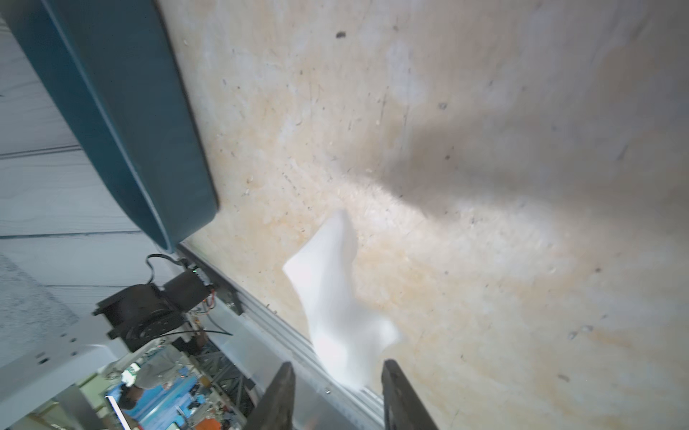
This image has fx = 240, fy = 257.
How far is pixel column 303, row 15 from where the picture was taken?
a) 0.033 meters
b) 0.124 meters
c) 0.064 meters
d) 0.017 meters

b) 0.124 meters

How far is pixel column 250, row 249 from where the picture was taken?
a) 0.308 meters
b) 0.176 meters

a) 0.308 meters

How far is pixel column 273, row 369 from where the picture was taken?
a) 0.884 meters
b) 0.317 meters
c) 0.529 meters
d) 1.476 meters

c) 0.529 meters

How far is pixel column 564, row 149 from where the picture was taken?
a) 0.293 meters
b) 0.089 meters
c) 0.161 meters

b) 0.089 meters

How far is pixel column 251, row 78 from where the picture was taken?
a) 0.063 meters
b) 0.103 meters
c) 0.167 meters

c) 0.167 meters

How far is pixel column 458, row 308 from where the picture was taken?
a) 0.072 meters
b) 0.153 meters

b) 0.153 meters

